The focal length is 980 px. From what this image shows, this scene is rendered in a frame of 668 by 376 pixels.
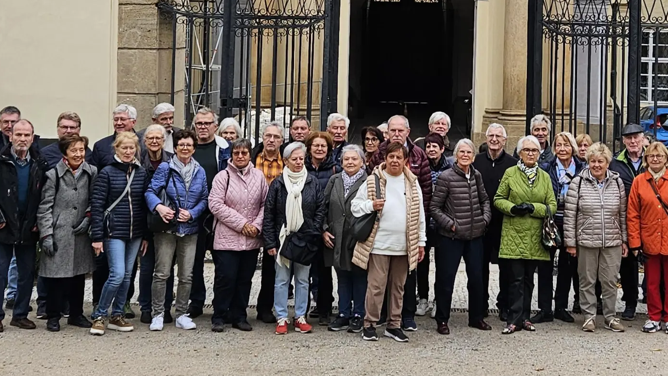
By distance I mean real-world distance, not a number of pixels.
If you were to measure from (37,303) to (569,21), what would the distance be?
5613mm

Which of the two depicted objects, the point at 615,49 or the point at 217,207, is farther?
the point at 615,49

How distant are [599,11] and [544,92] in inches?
280

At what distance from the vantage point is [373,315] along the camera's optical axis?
6.95 meters

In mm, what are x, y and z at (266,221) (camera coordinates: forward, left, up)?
(7086, 485, -240)

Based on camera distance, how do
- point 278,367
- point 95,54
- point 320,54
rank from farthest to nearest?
point 320,54
point 95,54
point 278,367

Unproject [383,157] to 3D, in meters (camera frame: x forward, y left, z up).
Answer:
(7.37, -0.37, 0.23)

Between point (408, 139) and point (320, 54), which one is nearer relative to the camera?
point (408, 139)

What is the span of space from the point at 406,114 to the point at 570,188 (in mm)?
16943

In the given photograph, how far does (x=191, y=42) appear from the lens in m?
9.86

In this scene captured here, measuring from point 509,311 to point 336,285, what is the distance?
2.01m

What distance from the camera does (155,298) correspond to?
7.19m

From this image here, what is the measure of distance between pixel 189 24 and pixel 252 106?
216 inches

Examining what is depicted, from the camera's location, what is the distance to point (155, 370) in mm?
6100

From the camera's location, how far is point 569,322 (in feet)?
24.8

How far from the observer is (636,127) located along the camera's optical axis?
305 inches

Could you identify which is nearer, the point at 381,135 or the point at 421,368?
the point at 421,368

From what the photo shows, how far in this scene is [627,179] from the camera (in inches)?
301

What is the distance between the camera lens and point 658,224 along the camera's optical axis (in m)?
7.19

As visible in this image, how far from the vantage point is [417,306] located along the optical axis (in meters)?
7.82

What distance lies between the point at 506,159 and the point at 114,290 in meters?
3.08

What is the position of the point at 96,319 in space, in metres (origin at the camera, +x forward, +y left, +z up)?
(7.02, 1.69, -0.93)

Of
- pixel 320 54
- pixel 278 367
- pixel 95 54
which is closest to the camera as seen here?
pixel 278 367
